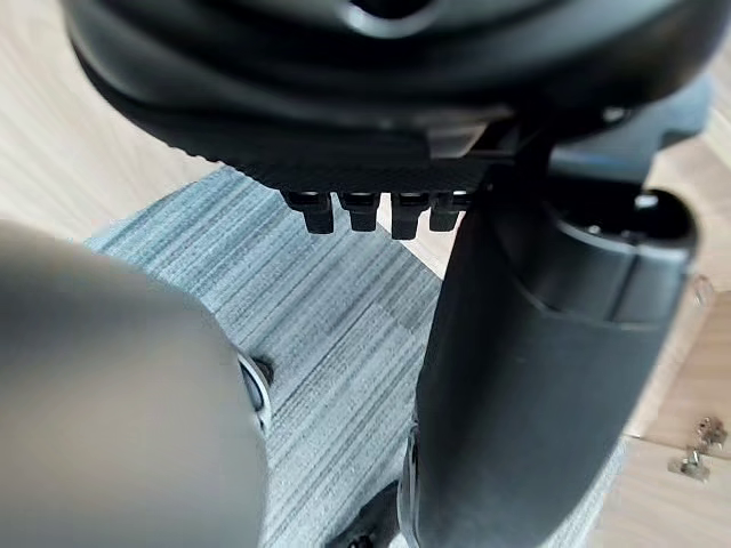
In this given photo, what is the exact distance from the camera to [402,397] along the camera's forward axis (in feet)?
2.023

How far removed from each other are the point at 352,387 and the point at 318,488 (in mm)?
165

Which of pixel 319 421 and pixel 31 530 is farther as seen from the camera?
pixel 319 421

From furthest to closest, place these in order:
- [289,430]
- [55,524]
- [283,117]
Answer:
[289,430]
[55,524]
[283,117]

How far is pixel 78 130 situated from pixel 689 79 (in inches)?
19.20

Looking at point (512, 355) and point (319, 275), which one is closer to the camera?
point (512, 355)

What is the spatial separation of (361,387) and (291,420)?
12.6 centimetres

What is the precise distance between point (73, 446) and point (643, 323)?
160mm

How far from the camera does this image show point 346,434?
0.584 m

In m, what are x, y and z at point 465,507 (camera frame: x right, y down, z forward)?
(0.016, 0.042, 0.067)

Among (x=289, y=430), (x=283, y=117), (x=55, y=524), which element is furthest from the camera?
(x=289, y=430)

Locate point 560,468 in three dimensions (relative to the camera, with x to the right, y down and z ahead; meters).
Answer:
(0.030, 0.031, 0.059)

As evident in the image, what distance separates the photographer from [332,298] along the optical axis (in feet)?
2.038

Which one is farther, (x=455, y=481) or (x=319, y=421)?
(x=319, y=421)

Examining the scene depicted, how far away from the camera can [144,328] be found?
0.432 feet

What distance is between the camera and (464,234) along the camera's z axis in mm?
62

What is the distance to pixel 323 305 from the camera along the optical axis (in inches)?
24.23

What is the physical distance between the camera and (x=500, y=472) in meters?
0.061

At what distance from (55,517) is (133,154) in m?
0.459

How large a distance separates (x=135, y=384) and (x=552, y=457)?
0.533ft

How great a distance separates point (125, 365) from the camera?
0.488ft

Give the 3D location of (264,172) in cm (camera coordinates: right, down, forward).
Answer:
(-2.4, -2.4, 7.2)

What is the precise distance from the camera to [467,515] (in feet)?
0.221
